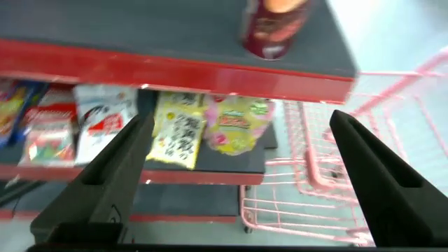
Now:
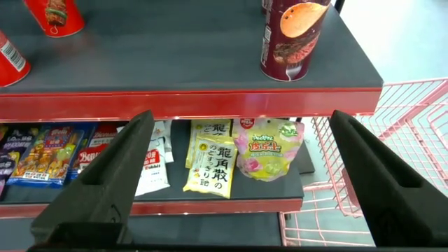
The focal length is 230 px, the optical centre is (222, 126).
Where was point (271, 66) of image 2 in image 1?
[252, 41]
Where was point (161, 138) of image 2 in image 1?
[125, 102]
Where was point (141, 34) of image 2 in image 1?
out of view
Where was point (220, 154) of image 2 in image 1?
[187, 124]
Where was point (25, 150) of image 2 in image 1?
out of view
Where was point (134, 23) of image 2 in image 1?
out of view
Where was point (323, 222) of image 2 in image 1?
[279, 194]
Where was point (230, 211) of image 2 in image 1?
[193, 182]
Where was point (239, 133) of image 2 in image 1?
[209, 105]
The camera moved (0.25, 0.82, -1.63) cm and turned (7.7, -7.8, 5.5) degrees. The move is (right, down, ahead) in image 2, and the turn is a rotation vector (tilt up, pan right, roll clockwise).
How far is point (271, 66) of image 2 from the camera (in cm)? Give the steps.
Match in image 1: (252, 41)
Lens distortion: small
Without the rotation = (252, 41) rotated by (-7.7, 7.8, -5.5) degrees = (276, 69)
Shift in x = 276 - 271 = 5 px, too small to triangulate
Depth ≈ 29.6 cm
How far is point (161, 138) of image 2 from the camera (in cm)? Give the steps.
Match in image 1: (125, 102)
Lens distortion: small
Without the rotation = (125, 102) rotated by (-7.7, 7.8, -5.5) degrees = (160, 141)
Shift in y = 141 - 138 = 3 px, too small to triangulate
Depth ≈ 70.7 cm
